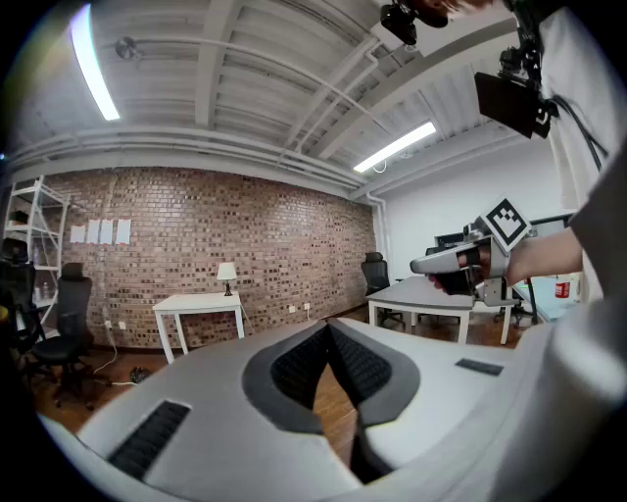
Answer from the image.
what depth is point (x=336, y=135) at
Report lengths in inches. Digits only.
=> 63.7
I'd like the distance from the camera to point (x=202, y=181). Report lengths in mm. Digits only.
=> 1495
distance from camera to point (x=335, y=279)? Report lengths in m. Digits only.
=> 2.531
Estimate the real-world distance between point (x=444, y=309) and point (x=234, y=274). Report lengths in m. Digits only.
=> 1.827
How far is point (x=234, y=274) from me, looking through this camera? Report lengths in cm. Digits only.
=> 143.3
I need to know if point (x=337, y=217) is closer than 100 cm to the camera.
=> Nope
